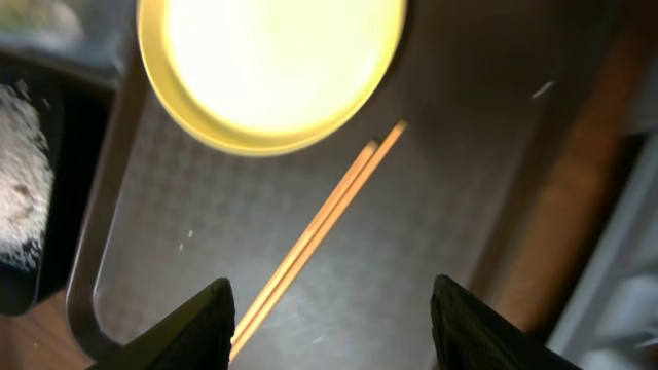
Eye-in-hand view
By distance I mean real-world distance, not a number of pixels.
Query: Point <278, 224> and point <403, 136>: distance?
Result: Somewhere around 11.0 cm.
Query: Checking: how far is the plate seen at <273, 62> from my camera right now?
Result: It's 24.1 cm away.
Query: What's the length of the vector from the chopsticks seen at <320, 231> to the plate seen at <273, 62>?
Result: It comes to 12.7 cm.
